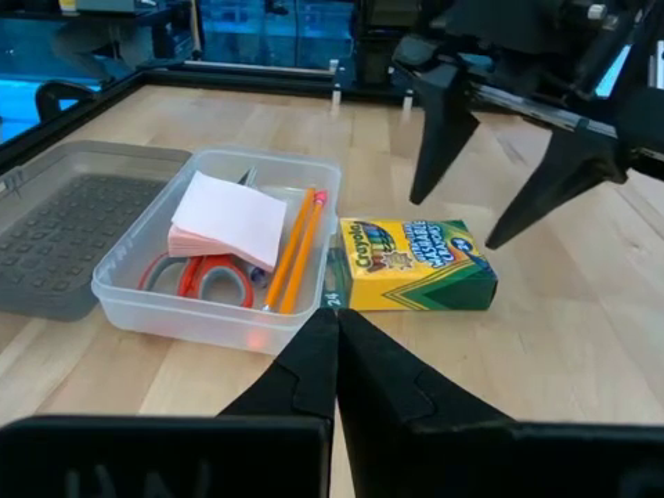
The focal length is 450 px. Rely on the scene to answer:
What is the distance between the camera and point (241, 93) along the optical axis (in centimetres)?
70.9

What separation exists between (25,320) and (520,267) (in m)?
0.355

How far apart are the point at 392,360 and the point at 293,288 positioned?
22.3cm

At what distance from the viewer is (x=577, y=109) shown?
257 millimetres

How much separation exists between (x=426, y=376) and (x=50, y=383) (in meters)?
0.235

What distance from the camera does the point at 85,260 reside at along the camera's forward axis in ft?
1.039

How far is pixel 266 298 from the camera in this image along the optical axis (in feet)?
0.942

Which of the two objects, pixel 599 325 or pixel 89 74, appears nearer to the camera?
pixel 599 325

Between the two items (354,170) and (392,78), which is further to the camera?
(392,78)

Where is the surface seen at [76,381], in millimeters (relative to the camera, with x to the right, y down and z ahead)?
(-140, 72, 232)

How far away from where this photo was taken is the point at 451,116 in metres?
0.304

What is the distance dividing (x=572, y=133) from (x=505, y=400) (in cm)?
14.9

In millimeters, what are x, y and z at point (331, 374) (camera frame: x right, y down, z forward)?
(0, 20, 72)

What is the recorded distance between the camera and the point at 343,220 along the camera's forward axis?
1.140 ft

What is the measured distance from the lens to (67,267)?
30.8 centimetres

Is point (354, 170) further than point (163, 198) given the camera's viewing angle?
Yes

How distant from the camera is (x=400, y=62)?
1.028ft

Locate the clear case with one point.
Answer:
(210,298)
